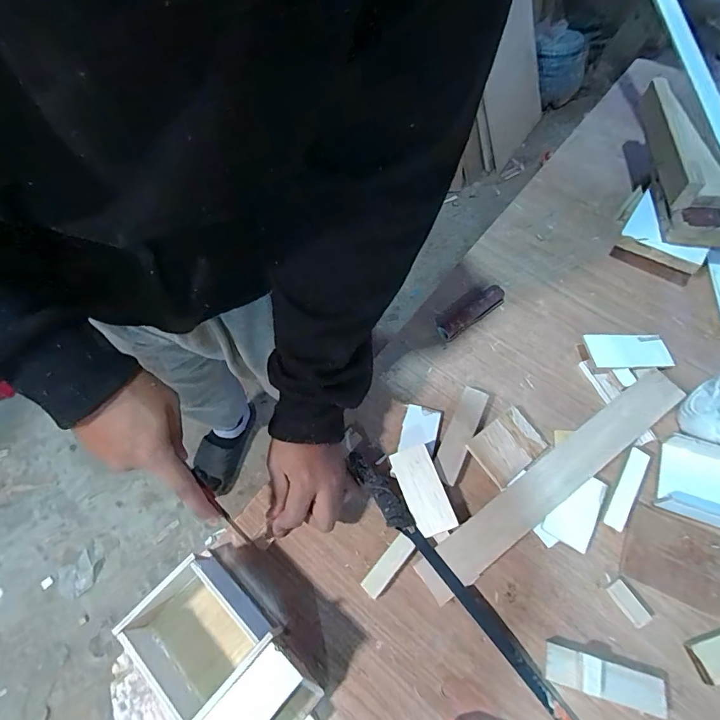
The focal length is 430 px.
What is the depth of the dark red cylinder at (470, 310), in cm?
54.5
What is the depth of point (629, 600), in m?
0.398
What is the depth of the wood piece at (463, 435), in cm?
47.6
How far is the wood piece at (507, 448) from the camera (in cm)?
46.7
